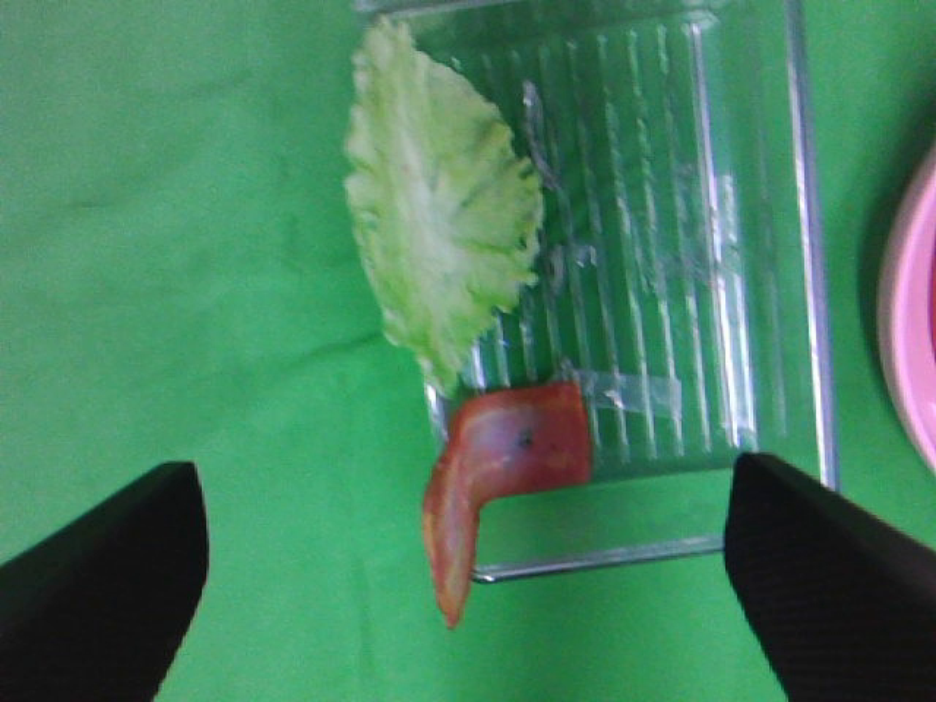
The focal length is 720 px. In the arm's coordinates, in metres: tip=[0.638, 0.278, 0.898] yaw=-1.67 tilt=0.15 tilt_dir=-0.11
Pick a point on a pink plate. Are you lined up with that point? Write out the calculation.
Pink plate: at (904, 296)
Going straight down, the gripper lands at: (457, 321)
Error right in the image: about 0.159 m
Error up in the image: about 0.014 m
Image right, in the arm's axes = (cos(yaw), sin(yaw)) = (cos(-1.67), sin(-1.67)) = (-0.099, -0.995)
Image up, in the arm's axes = (-sin(yaw), cos(yaw)) = (0.995, -0.099)
Move = error right * image right + error up * image up = 0.159 * (-0.099, -0.995) + 0.014 * (0.995, -0.099) = (-0.002, -0.160) m
Goal = tip + move = (0.638, 0.278) + (-0.002, -0.160) = (0.636, 0.118) m
Length of the move = sqrt((-0.002)^2 + (-0.160)^2) = 0.160 m
Lined up (within 0.02 m)? 0.160 >= 0.02, so no
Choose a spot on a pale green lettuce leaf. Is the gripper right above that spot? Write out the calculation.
Pale green lettuce leaf: at (443, 198)
Going straight down, the gripper lands at: (457, 321)
Error right in the image: about -0.005 m
Error up in the image: about 0.044 m
Image right, in the arm's axes = (cos(yaw), sin(yaw)) = (cos(-1.67), sin(-1.67)) = (-0.099, -0.995)
Image up, in the arm's axes = (-sin(yaw), cos(yaw)) = (0.995, -0.099)
Move = error right * image right + error up * image up = -0.005 * (-0.099, -0.995) + 0.044 * (0.995, -0.099) = (0.044, 0.001) m
Goal = tip + move = (0.638, 0.278) + (0.044, 0.001) = (0.682, 0.279) m
Length of the move = sqrt(0.044^2 + 0.001^2) = 0.044 m
Lined up (within 0.02 m)? 0.044 >= 0.02, so no
